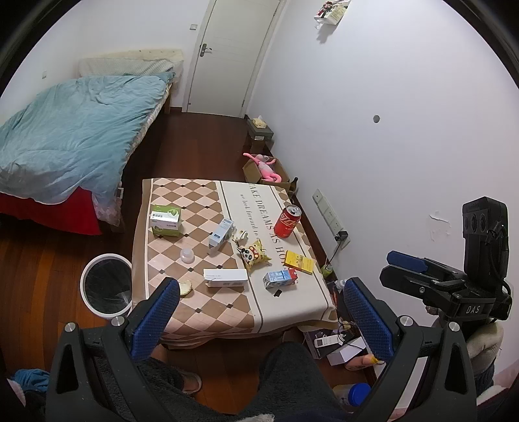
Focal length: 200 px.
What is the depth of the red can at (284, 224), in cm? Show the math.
Actual span ~ 12.5 cm
Edges: (277, 236), (297, 206)
Span in pixels = sqrt((297 - 277)**2 + (236 - 206)**2) = 36 px
Depth = focal length * actual span / span in pixels = 200 * 12.5 / 36 = 69.4 cm
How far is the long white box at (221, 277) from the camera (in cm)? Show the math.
Actual span ~ 11.5 cm
Edges: (203, 278), (248, 277)
Span in pixels = sqrt((248 - 203)**2 + (278 - 277)**2) = 45 px
Depth = focal length * actual span / span in pixels = 200 * 11.5 / 45 = 51.1 cm
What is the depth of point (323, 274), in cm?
113.3
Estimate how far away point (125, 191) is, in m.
1.16
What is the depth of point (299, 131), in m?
1.49
